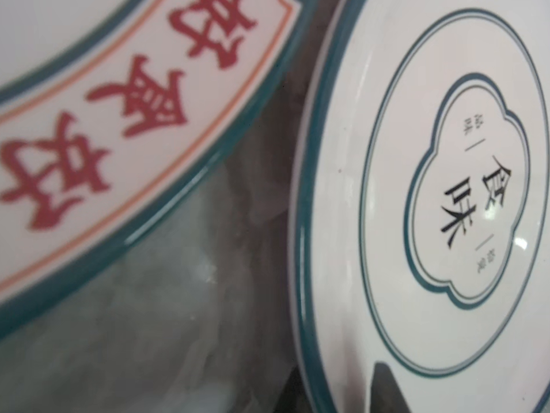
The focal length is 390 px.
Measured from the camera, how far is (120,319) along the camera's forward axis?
0.08 m

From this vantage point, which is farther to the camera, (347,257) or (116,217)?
(347,257)

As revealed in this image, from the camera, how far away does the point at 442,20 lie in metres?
0.10

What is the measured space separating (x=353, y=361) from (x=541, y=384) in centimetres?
11.4

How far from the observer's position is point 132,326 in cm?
8.2

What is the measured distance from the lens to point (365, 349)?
10.5 cm

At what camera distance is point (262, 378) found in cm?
10.0

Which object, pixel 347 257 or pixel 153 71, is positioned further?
pixel 347 257

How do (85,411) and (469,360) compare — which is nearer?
(85,411)

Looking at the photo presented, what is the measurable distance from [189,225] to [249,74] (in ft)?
0.11

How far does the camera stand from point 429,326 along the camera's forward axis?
4.80 inches

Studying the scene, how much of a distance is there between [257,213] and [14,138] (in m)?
0.05

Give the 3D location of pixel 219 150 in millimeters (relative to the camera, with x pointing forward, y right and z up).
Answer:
(65, -8, 9)

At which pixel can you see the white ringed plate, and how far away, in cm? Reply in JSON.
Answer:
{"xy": [452, 181], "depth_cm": 11.8}

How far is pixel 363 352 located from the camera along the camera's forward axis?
4.11 inches

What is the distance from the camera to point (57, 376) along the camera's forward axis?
7.8 centimetres

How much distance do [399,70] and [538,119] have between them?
8.6 centimetres

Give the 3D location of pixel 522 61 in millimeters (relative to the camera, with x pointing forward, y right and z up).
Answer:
(126, 92, 50)
